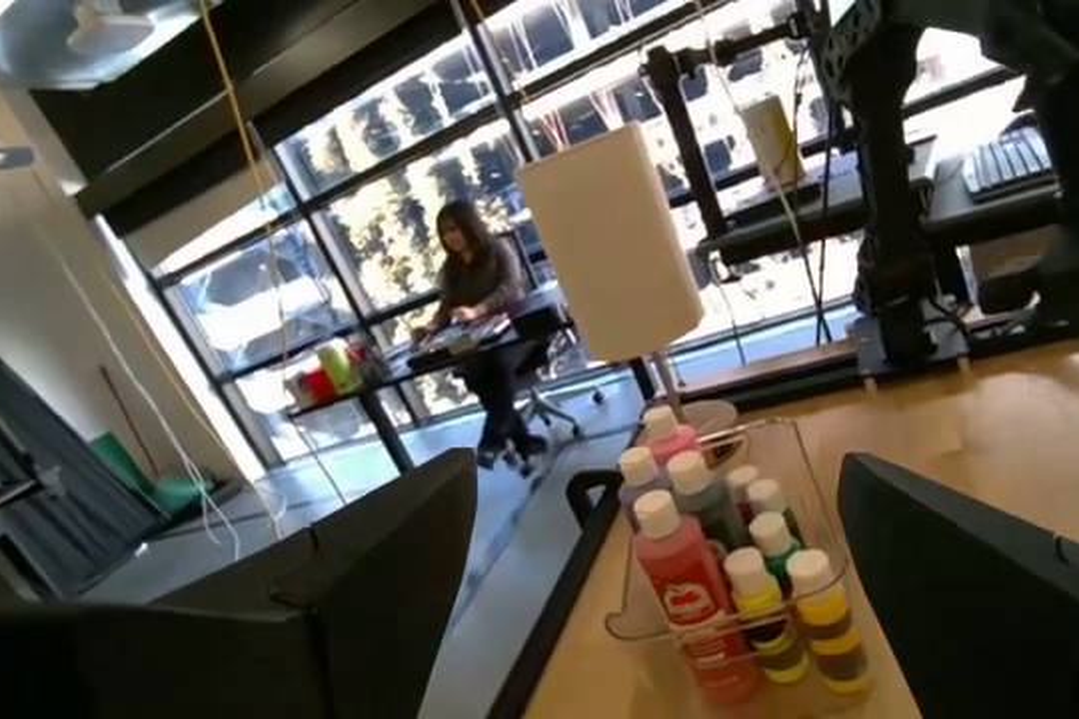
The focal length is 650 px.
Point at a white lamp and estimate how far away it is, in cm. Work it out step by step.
Pixel: (592, 188)
Endpoints: (576, 147), (656, 354)
Span in pixels = sqrt((656 - 576)^2 + (354 - 147)^2) = 222 px
Actual span ≈ 24.9 cm
Depth = focal length * actual span / span in pixels = 650 * 24.9 / 222 = 72.9 cm
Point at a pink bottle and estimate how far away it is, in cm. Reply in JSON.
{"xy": [672, 548], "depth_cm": 43.5}
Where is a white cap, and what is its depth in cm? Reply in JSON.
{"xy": [654, 508], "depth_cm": 43.9}
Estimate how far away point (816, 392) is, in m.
0.858
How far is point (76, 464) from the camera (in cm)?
416.3
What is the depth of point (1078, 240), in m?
0.400
